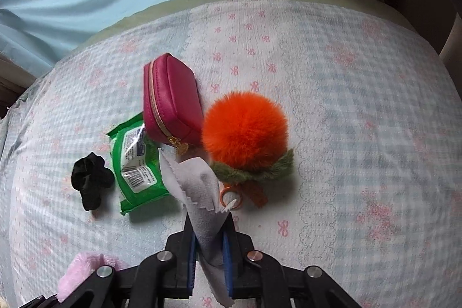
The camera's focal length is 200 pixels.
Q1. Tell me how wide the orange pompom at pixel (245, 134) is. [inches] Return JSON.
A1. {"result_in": 2.7}

